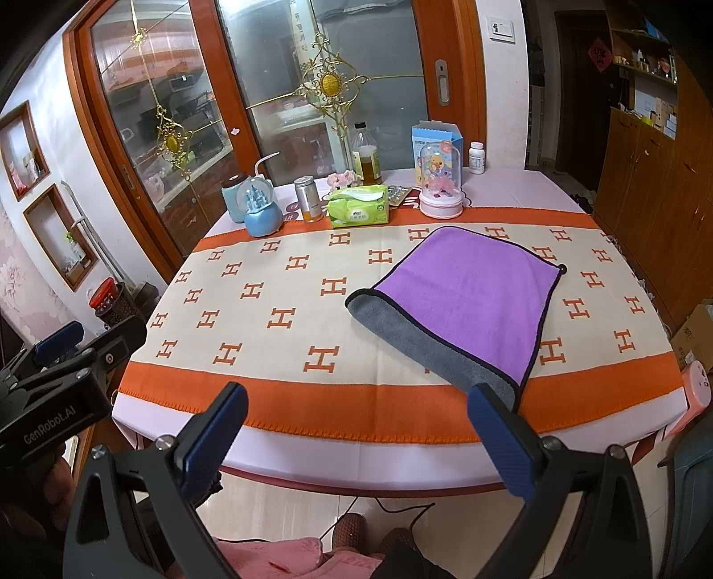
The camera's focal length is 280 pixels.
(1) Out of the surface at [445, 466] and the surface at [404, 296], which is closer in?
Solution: surface at [445, 466]
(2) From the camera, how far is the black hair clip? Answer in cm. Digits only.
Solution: not in this picture
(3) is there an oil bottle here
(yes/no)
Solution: yes
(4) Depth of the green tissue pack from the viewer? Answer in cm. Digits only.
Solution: 58.3
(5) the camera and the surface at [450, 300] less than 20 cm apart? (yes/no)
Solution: no
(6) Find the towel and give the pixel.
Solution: [468, 285]
